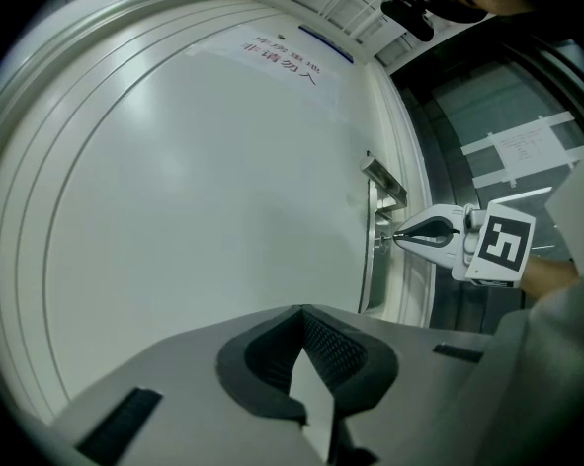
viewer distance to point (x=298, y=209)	19 cm.
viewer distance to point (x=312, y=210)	20 cm.
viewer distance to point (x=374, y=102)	39 cm.
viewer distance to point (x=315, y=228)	20 cm.
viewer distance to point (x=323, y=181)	21 cm.
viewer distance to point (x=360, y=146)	28 cm.
